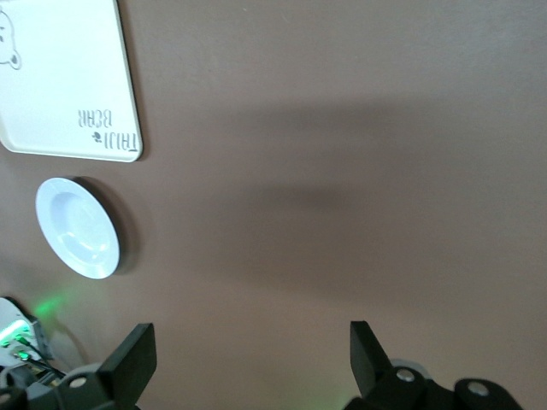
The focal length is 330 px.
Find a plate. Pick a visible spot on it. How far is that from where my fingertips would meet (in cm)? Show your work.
Where the fingertips would meet: at (253, 326), depth ≈ 16.4 cm
Plate: at (76, 226), depth ≈ 68.7 cm
Ahead = object depth − fingertip depth = 68.7 − 16.4 = 52.3 cm
Right of the fingertips ≈ -40.5 cm
Down from the fingertips ≈ -1.7 cm
Straight-line distance = √(ahead² + right² + down²) = √(52.3² + (-40.5)² + (-1.7)²) = 66.2 cm
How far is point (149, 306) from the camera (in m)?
0.70
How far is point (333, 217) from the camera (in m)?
0.46
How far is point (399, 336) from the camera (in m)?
0.48
